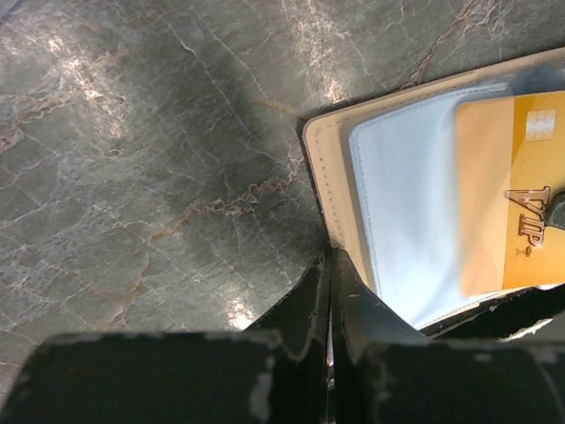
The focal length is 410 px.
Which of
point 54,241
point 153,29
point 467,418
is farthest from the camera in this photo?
point 54,241

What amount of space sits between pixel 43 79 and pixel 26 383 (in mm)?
97

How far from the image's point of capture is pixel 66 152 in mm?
120

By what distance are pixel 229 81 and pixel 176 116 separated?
1.8cm

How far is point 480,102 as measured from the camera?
0.12m

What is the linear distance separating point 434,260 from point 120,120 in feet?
0.38

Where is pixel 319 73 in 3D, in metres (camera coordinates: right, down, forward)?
(0.011, -0.040, 0.119)

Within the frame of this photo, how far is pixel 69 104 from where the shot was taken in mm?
114

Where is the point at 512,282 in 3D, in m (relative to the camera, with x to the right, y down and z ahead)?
(0.095, 0.029, 0.159)

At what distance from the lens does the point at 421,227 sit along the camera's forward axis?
0.475ft

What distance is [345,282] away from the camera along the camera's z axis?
107mm

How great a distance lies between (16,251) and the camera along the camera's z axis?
0.13 meters

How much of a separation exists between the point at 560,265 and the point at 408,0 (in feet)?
0.38

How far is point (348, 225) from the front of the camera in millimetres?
143

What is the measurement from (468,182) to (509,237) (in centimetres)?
3.1

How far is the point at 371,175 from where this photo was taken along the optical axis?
0.437ft

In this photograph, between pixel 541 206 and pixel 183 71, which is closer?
pixel 183 71

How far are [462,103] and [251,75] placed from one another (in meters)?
0.07

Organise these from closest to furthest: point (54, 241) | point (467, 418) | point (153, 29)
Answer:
point (467, 418) < point (153, 29) < point (54, 241)

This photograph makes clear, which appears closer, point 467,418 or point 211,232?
point 467,418

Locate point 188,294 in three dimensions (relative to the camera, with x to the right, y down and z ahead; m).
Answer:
(-0.032, 0.029, 0.149)

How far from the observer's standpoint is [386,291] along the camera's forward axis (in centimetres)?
15.6
